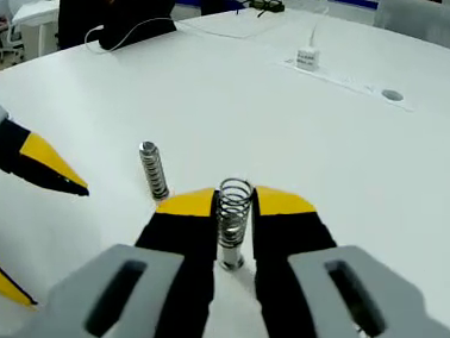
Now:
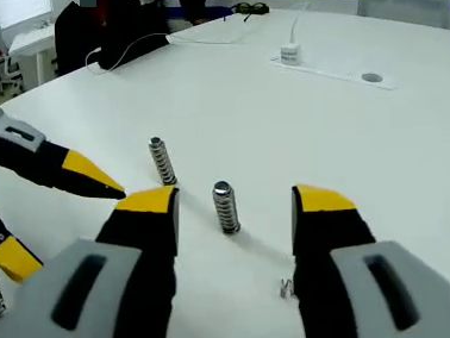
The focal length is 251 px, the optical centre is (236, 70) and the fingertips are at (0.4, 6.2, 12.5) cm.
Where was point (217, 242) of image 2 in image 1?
[219, 276]
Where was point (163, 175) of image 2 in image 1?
[154, 185]
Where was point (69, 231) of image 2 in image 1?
[42, 226]
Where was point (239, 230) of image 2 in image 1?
[242, 266]
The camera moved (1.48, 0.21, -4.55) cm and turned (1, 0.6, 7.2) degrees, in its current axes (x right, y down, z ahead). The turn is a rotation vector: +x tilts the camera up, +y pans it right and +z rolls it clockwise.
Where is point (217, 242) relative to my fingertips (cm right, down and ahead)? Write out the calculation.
Match in image 1: (219, 276)
Lens distortion: too large to triangulate
Depth ≈ 17.1 cm
Right of the camera ≈ -1.6 cm
Down from the camera ≈ 14.1 cm
From the fingertips = (right, down, depth) − fingertips = (-1.6, 14.1, 17.1) − (0.4, 6.2, 12.5) = (-2.0, 7.9, 4.6) cm
Would the fingertips close on that exact spot? no
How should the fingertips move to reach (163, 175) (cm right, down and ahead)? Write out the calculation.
Match in image 1: (154, 185)
Lens distortion: too large to triangulate
Depth ≈ 23.1 cm
Right of the camera ≈ -7.4 cm
Down from the camera ≈ 10.7 cm
From the fingertips = (right, down, depth) − fingertips = (-7.4, 10.7, 23.1) − (0.4, 6.2, 12.5) = (-7.8, 4.5, 10.6) cm
Would the fingertips close on that exact spot? no
